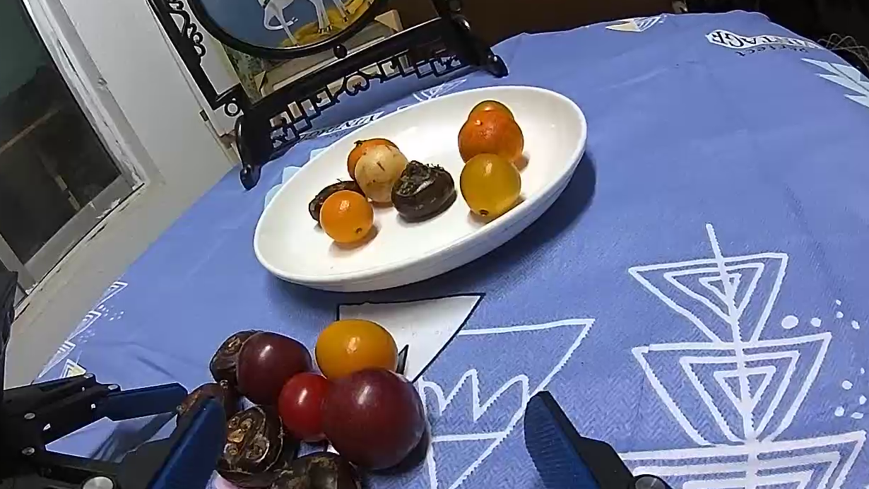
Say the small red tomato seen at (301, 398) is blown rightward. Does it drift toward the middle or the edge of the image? The middle
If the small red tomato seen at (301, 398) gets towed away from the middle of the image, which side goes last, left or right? Right
